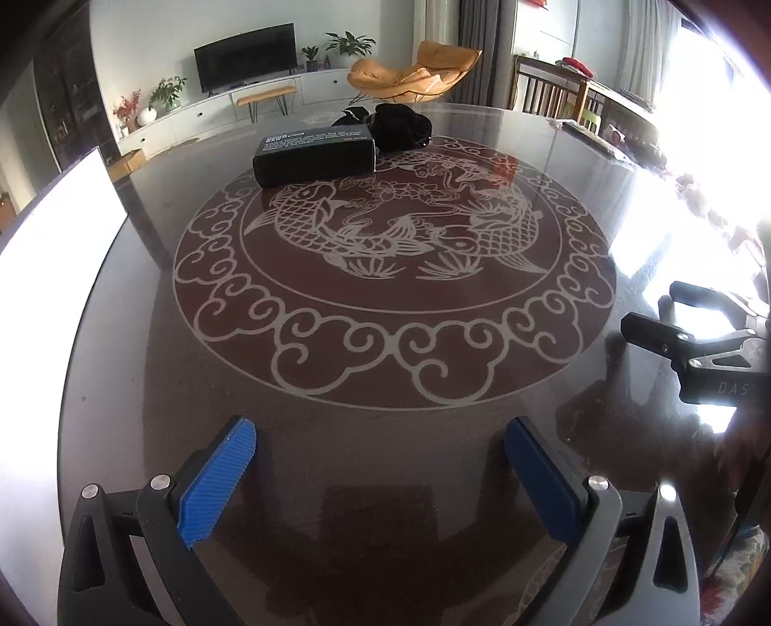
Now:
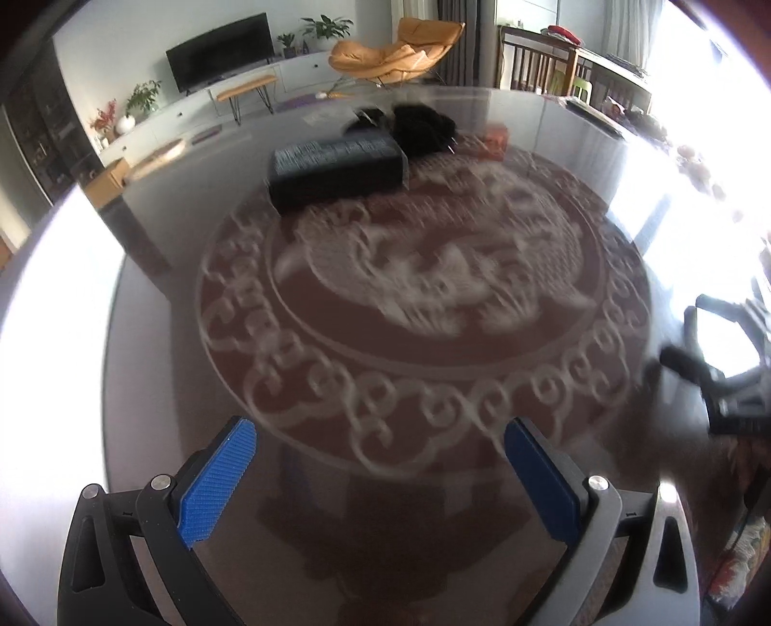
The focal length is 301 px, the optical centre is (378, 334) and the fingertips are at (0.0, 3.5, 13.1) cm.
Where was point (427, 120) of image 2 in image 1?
[405, 118]
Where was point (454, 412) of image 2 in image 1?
[375, 345]
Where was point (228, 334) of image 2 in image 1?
[195, 276]
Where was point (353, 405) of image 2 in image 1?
[281, 331]
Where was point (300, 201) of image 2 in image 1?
[282, 181]
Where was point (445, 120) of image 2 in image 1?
[422, 119]
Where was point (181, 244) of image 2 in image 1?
[174, 211]
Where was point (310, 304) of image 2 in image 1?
[267, 253]
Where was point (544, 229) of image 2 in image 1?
[502, 211]
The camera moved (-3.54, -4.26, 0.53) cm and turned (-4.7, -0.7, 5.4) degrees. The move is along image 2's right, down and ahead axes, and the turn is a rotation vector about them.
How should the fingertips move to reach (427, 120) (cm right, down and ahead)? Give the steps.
Same point in image 1: (405, 118)
Lens distortion: too large to triangulate
Depth by eye ~ 21.1 cm
Right of the camera ~ 4.3 cm
Down from the camera ~ -18.8 cm
From the fingertips = (right, down, depth) - fingertips = (4.3, -18.8, 21.1) - (0.0, 3.5, 13.1) = (4.3, -22.3, 8.0) cm
Would the fingertips close on that exact spot? no
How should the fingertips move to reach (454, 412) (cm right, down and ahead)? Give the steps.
Same point in image 1: (375, 345)
Lens distortion: small
With the camera's turn undone = (375, 345) rotated by (4.7, 0.7, -5.4) degrees = (379, 320)
Parallax in y = 320 - 412 = -92 px
Pixels from centre = 320 - 334 = -14 px
Depth = (focal length * move down - pixels from centre * move ahead) / parallax = (301 * (-4.26) - (-14) * 0.53) / (-92) = (-1282.26 - (-7.42)) / (-92) = -1274.84 / (-92) = 13.9 cm
Right of the camera ~ 3.7 cm
Down from the camera ~ 3.8 cm
From the fingertips = (right, down, depth) - fingertips = (3.7, 3.8, 13.9) - (0.0, 3.5, 13.1) = (3.7, 0.3, 0.8) cm
Would the fingertips close on that exact spot? maybe
